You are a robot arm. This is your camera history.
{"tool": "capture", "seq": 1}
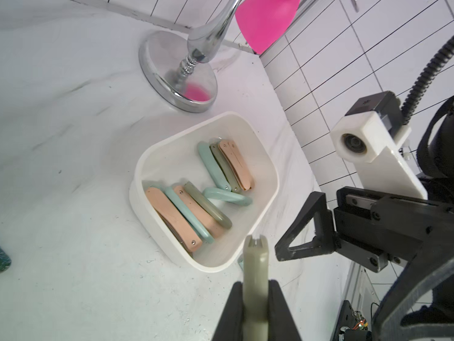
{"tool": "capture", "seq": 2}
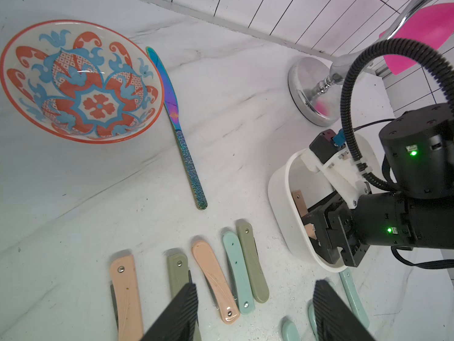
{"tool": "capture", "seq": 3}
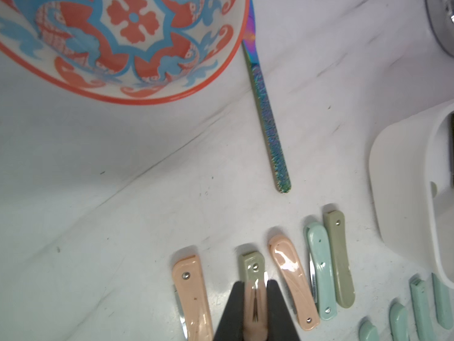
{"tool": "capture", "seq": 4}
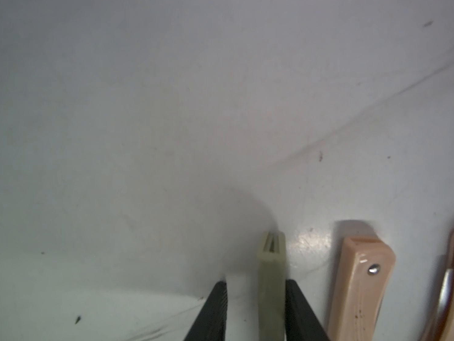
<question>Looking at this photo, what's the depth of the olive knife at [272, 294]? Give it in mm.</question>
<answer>approx. 72 millimeters</answer>
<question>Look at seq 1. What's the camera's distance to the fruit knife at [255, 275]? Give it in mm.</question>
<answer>approx. 73 millimeters</answer>
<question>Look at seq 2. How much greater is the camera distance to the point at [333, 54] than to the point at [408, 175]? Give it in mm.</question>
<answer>approx. 398 millimeters</answer>
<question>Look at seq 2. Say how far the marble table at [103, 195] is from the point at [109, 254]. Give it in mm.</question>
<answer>approx. 58 millimeters</answer>
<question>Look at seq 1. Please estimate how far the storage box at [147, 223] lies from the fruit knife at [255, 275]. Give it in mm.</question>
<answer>approx. 188 millimeters</answer>
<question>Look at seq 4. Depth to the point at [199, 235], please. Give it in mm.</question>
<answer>approx. 86 millimeters</answer>
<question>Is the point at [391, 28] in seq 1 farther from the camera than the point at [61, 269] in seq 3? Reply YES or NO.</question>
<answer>YES</answer>
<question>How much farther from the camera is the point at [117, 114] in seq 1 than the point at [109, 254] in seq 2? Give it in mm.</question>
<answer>80 millimeters</answer>
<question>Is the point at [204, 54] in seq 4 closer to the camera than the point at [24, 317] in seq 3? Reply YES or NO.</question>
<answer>YES</answer>
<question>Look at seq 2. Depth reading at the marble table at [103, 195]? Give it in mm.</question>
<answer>approx. 235 millimeters</answer>
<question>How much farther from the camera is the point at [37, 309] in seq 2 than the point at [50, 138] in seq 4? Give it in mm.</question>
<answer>115 millimeters</answer>
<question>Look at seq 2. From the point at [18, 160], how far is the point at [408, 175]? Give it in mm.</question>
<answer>approx. 360 millimeters</answer>
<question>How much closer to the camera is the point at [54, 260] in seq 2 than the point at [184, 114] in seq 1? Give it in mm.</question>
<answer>177 millimeters</answer>
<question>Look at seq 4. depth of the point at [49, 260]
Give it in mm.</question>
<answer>approx. 93 millimeters</answer>
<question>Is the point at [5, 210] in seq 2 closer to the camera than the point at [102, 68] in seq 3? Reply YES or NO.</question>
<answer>NO</answer>
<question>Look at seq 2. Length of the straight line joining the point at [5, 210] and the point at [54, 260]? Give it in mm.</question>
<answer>approx. 58 millimeters</answer>
